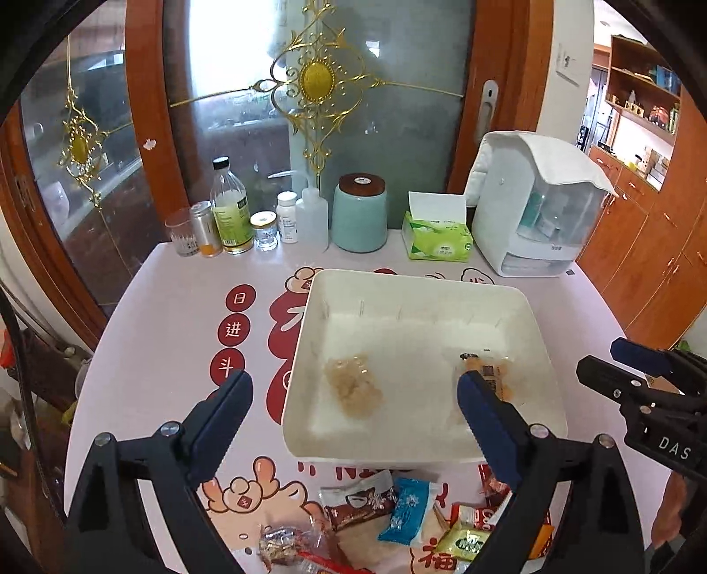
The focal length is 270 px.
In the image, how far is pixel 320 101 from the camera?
1.322 feet

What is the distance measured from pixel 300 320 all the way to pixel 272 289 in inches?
3.42

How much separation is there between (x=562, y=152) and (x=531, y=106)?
16.7cm

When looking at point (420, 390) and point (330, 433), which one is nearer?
point (330, 433)

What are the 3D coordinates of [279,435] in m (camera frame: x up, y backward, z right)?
(-0.164, -0.291, -0.088)

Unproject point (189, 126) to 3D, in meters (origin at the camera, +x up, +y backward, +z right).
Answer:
(0.346, -0.390, -0.324)

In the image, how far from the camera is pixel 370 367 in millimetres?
360

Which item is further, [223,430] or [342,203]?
[342,203]

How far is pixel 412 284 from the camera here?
1.202 feet

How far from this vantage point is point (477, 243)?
0.546 m

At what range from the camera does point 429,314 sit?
0.406m

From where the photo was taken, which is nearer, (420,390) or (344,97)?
(420,390)

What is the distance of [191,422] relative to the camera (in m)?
0.070

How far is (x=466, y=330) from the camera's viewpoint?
1.331ft

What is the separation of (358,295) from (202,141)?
444 millimetres

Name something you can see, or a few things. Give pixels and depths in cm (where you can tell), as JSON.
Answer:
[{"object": "orange packet", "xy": [489, 375]}, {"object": "teal canister", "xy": [358, 212], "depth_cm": 46.5}, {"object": "white appliance", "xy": [534, 207], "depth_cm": 39.5}, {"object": "green tissue box", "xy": [438, 239], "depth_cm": 48.6}, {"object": "white tray", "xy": [398, 282], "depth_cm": 36.7}]

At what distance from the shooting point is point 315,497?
0.794ft

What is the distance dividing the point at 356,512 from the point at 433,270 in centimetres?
42.8
